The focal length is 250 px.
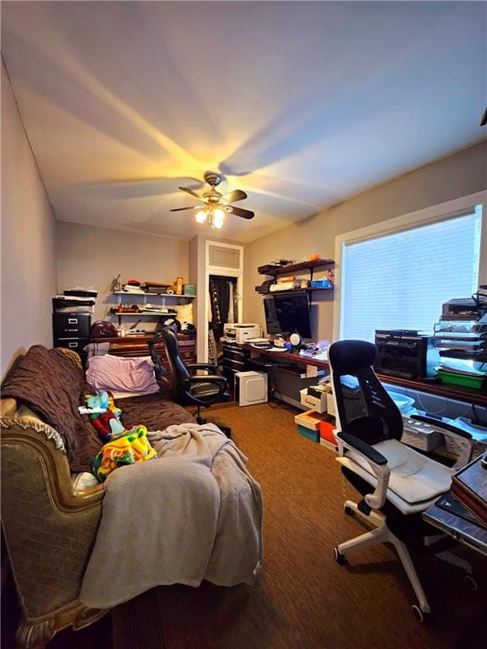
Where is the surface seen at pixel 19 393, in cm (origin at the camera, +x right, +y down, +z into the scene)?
(-95, 29, 108)

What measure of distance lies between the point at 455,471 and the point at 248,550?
3.69 feet

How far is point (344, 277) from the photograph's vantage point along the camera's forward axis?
3039 millimetres

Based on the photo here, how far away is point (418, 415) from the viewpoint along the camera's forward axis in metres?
1.61

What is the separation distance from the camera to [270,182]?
2.57 metres

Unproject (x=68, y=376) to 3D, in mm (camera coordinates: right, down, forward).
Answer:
(-1429, 426, 2086)

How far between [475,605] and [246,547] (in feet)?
3.56

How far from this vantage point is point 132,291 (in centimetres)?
404

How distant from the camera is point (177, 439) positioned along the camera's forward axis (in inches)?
61.2

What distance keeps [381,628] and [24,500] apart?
1.54 meters

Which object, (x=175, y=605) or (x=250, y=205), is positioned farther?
(x=250, y=205)

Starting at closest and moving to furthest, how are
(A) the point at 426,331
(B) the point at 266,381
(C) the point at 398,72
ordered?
1. (C) the point at 398,72
2. (A) the point at 426,331
3. (B) the point at 266,381

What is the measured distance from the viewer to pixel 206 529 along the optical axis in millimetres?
1101

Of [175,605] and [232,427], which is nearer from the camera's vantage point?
[175,605]

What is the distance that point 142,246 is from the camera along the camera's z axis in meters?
4.31

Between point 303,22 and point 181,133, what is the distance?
102 centimetres

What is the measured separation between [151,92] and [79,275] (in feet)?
10.3

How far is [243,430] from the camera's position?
289cm

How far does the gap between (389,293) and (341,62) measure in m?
1.93

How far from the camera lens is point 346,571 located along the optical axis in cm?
133

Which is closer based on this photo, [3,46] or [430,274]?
[3,46]

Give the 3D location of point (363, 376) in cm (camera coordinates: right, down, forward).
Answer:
(77, 33, 163)

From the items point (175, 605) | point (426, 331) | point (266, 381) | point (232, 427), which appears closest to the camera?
point (175, 605)
